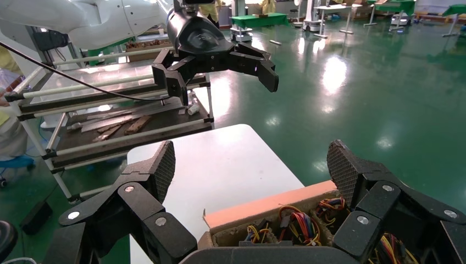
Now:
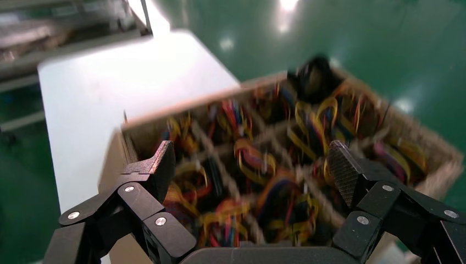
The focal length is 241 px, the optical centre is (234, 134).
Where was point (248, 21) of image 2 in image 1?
[296, 105]
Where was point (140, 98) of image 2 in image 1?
[205, 184]
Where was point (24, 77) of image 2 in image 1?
[109, 154]
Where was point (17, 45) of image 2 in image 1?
[108, 127]
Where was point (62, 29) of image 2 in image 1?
[143, 115]
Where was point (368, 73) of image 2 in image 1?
[426, 159]
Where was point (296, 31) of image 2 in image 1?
[343, 115]
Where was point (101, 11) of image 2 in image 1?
[173, 100]
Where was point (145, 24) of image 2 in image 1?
[208, 111]
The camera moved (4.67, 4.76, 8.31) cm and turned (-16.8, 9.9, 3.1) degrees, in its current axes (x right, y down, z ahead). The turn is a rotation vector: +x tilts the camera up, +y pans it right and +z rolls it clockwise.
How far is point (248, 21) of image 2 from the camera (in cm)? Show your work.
Same point in image 1: (296, 105)
Lens distortion: small
Corrected for the turn = (296, 105) rotated by (16.8, -9.9, -3.1) degrees = (252, 28)
Disparity in y = 28 − 21 = 7 px, too small to triangulate
Estimated depth ≈ 241.8 cm
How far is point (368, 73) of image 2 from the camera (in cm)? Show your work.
Same point in image 1: (426, 159)
Lens distortion: small
Corrected for the turn = (426, 159) rotated by (16.8, -9.9, -3.1) degrees = (367, 80)
Disparity in y = 80 − 73 = 7 px, too small to triangulate
Estimated depth ≈ 191.8 cm
